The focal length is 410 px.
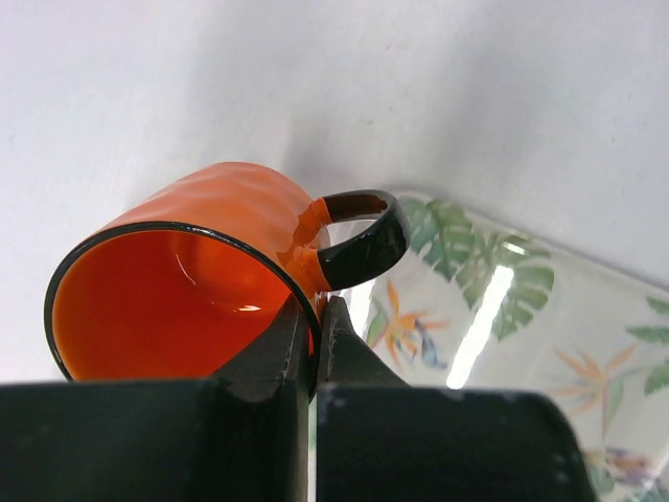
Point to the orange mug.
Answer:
(225, 204)

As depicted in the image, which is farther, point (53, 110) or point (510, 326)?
point (53, 110)

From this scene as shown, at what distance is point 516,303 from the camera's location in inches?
12.27

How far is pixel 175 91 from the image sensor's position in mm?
330

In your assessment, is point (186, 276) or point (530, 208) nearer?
point (186, 276)

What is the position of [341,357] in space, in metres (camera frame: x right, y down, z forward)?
(0.002, 0.022, 0.088)

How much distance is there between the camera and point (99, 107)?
343 millimetres

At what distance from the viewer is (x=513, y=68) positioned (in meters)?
0.29

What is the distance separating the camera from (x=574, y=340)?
309mm

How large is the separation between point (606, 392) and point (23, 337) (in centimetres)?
52.0

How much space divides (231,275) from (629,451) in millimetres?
339

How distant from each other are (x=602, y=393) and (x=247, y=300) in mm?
289

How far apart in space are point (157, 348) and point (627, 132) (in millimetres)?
323

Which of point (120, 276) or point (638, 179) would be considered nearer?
point (120, 276)

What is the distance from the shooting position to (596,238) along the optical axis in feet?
0.97

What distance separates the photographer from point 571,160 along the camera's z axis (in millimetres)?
291

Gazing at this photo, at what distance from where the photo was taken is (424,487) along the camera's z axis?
29 mm

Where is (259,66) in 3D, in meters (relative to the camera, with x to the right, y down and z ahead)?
(-0.056, -0.146, 0.316)
